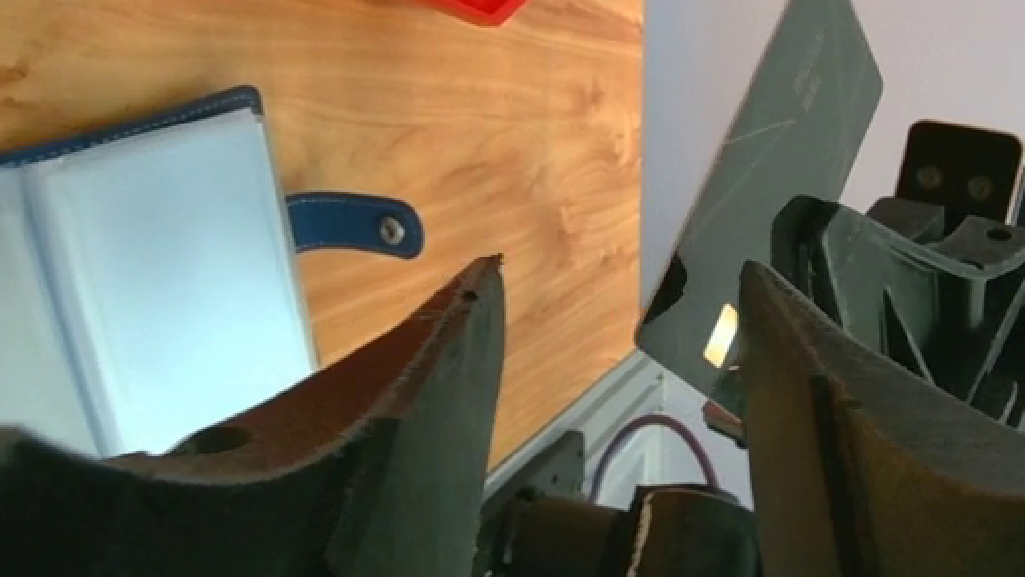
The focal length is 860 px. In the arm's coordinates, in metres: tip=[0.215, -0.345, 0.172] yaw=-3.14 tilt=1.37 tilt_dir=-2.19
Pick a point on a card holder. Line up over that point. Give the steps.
Card holder: pixel (54, 293)
Going straight down, the gripper lands at: (617, 274)
Error right in the picture ≈ 0.014 m (measured parallel to the ground, though from here the point appears left of the landing spot)
Error up in the picture ≈ -0.012 m
Picture right, in the arm's axes = (cos(yaw), sin(yaw)) = (cos(-3.14), sin(-3.14)) = (-1.000, -0.002)
Picture up, in the arm's axes = (-sin(yaw), cos(yaw)) = (0.002, -1.000)
Move = error right × picture right + error up × picture up = 0.014 × (-1.000, -0.002) + (-0.012) × (0.002, -1.000) = (-0.014, 0.012) m
New position = tip + move = (0.215, -0.345) + (-0.014, 0.012) = (0.201, -0.333) m
Length of the move = √((-0.014)² + 0.012²) = 0.018 m
Lined up to begin with (within 0.02 m)? 0.018 < 0.02, so yes
